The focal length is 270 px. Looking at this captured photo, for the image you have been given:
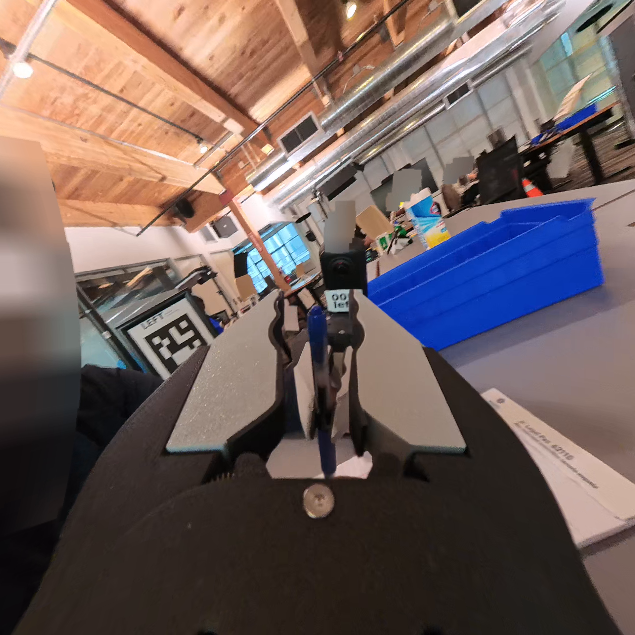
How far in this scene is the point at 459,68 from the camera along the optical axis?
186.46 inches

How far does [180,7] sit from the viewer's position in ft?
7.680

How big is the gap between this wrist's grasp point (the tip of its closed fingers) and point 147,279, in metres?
5.320

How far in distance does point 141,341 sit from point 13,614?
0.689 m

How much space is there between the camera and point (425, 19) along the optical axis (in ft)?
12.094

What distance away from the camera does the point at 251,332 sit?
101 millimetres

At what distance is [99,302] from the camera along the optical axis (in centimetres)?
396.6

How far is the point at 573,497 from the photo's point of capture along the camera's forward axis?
15.6 centimetres

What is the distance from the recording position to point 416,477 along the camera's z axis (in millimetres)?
63

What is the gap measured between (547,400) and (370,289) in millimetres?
371

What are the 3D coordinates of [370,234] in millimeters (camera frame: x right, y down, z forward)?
(387, -607, 1944)

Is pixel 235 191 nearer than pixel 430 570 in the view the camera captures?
No

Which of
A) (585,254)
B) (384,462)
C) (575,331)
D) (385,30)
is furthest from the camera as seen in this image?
(385,30)

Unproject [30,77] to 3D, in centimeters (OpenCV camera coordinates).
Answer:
(-237.4, -198.5, 220.7)

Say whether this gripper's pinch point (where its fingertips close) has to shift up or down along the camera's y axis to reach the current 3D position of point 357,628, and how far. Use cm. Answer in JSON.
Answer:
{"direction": "down", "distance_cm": 5.7}

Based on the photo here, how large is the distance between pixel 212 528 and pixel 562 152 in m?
5.547

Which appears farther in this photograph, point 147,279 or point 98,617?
point 147,279

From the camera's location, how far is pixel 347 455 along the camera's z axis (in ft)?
0.947

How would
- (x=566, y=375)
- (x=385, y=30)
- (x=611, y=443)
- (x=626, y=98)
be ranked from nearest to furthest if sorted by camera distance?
1. (x=611, y=443)
2. (x=566, y=375)
3. (x=626, y=98)
4. (x=385, y=30)

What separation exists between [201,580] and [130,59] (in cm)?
342.2

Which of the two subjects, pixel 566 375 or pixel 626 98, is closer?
pixel 566 375

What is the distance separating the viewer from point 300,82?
12.971 ft

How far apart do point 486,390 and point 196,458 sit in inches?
11.31

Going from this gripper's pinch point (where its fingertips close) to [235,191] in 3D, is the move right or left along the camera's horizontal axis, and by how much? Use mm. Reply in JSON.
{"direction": "left", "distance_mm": 1515}

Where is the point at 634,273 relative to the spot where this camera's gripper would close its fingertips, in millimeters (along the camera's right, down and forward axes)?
(364, -36, 153)

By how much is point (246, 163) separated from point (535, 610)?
18.137ft

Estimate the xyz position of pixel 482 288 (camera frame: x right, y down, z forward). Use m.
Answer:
(0.206, -0.036, 0.333)
